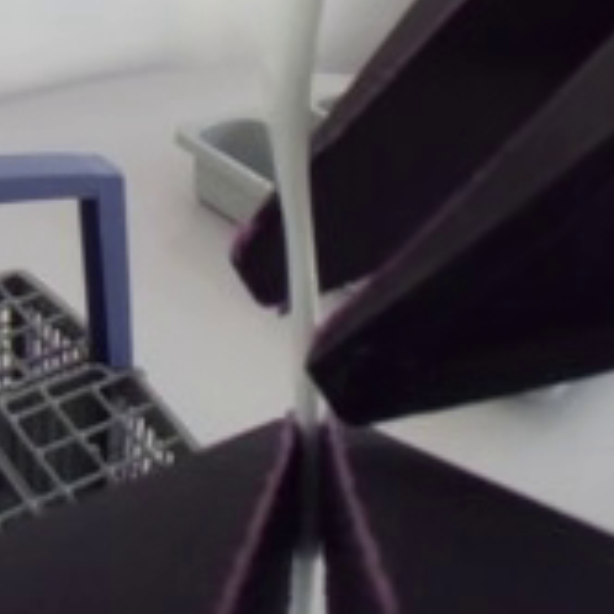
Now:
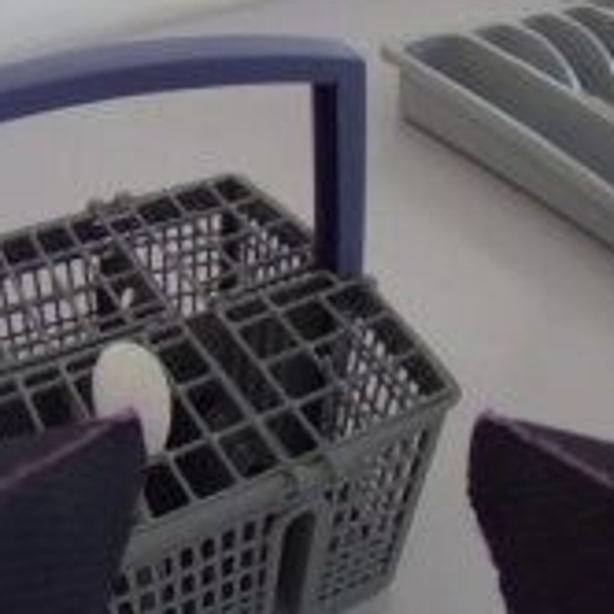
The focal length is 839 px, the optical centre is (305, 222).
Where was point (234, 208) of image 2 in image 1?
[19, 304]
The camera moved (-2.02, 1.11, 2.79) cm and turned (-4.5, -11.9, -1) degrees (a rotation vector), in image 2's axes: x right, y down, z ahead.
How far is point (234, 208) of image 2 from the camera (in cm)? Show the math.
In image 1: (19, 304)
Lens distortion: too large to triangulate
Depth ≈ 32.9 cm
